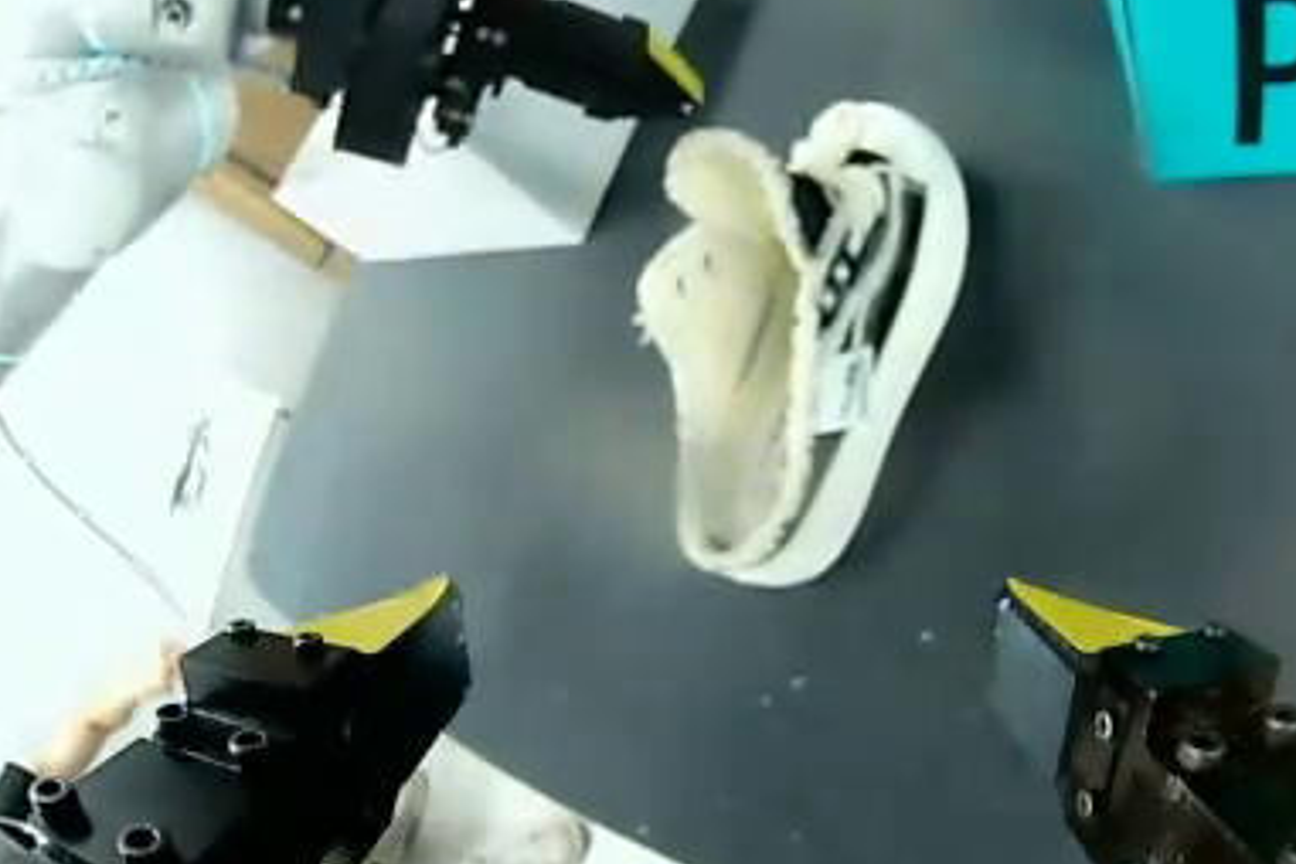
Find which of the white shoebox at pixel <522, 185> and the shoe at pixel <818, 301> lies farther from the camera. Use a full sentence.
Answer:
Seen from the camera, of the white shoebox at pixel <522, 185> and the shoe at pixel <818, 301> the further one is the white shoebox.
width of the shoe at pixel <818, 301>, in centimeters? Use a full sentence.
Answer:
For the shoe at pixel <818, 301>, the width is 13.3cm.
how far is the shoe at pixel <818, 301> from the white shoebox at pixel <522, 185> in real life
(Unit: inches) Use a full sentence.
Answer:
A string stretched from the white shoebox at pixel <522, 185> to the shoe at pixel <818, 301> would measure 11.3in.
